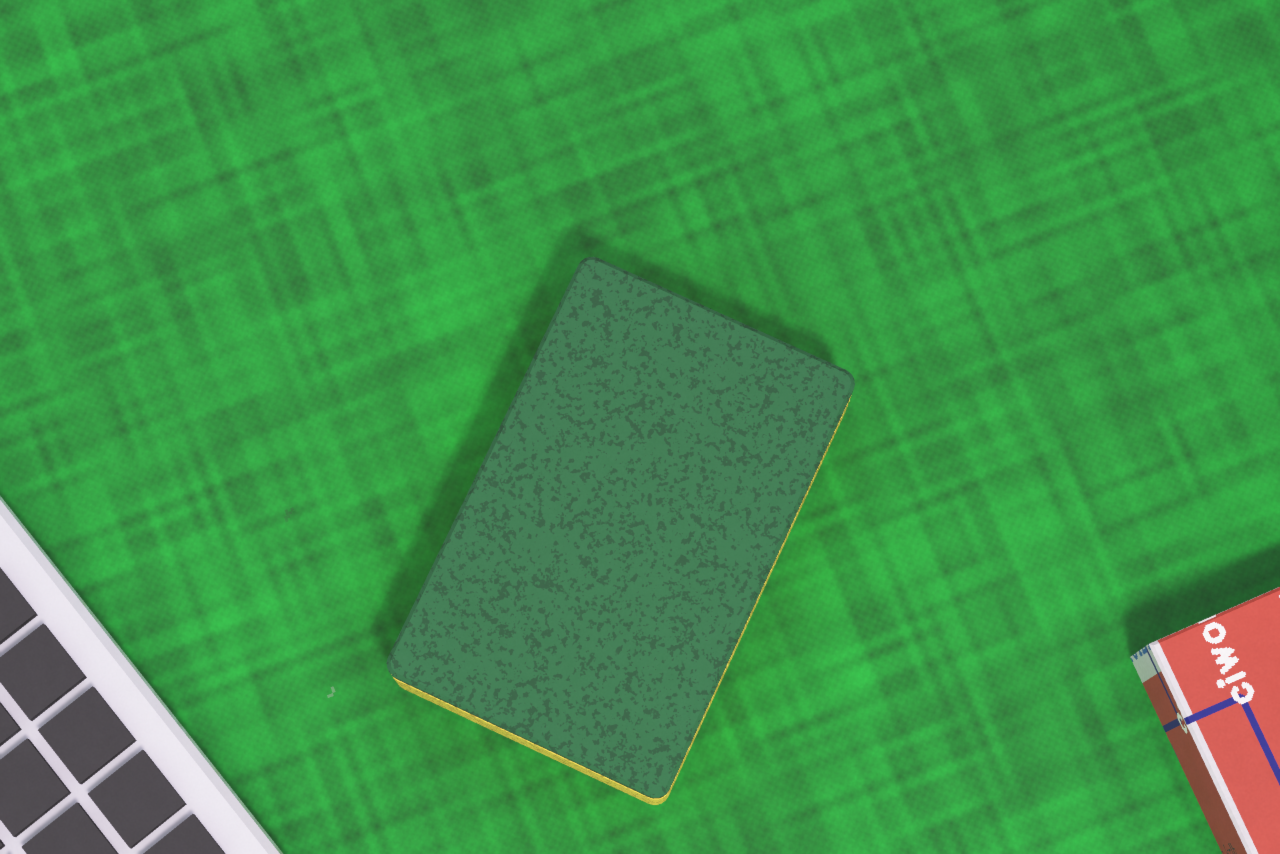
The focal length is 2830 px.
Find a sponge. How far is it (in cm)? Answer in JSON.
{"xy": [621, 530], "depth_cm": 65.3}
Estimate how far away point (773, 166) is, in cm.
69.9
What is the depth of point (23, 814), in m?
0.65
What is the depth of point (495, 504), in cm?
65.4
